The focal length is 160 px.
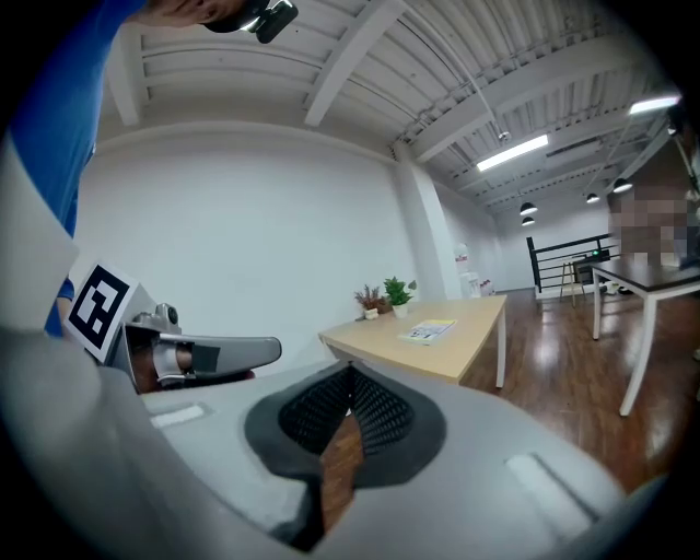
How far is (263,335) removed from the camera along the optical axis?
1015mm

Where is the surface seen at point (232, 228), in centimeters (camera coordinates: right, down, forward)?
(-84.3, -35.9, 99.0)

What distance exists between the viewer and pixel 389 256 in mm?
1760

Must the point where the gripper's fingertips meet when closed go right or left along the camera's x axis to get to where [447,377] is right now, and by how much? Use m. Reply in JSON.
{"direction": "right", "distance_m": 0.275}

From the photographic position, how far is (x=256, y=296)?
1.03 metres

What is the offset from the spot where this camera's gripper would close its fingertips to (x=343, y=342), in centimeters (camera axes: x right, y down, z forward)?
(-3.5, 29.7, 75.6)

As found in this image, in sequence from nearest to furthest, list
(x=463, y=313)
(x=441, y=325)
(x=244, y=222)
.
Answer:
(x=441, y=325), (x=463, y=313), (x=244, y=222)

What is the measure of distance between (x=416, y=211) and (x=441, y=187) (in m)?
1.59

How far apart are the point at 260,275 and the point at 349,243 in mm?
807

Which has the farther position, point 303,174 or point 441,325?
point 303,174

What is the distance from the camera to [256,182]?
1109mm

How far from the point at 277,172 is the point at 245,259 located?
2.678ft

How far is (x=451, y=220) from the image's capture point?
286.8cm

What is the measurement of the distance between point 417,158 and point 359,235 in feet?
5.42

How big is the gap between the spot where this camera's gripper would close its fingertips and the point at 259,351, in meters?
0.08

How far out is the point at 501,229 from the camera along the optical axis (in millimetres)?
4627

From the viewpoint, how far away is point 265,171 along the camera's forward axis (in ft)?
3.78

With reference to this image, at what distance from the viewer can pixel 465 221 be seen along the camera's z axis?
10.982 feet

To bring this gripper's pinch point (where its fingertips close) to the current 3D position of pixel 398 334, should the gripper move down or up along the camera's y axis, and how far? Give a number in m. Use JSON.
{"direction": "down", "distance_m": 0.232}

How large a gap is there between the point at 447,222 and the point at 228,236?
3.32 metres

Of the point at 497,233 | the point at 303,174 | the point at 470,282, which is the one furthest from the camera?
the point at 497,233

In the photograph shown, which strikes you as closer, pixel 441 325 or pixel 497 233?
pixel 441 325

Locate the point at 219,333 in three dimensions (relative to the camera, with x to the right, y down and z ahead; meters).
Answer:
(-0.854, 0.351, 0.867)

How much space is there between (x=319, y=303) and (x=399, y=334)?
684mm

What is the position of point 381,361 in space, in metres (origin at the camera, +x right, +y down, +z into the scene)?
(0.117, 0.328, 0.608)

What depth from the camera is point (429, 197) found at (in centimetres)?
200.3
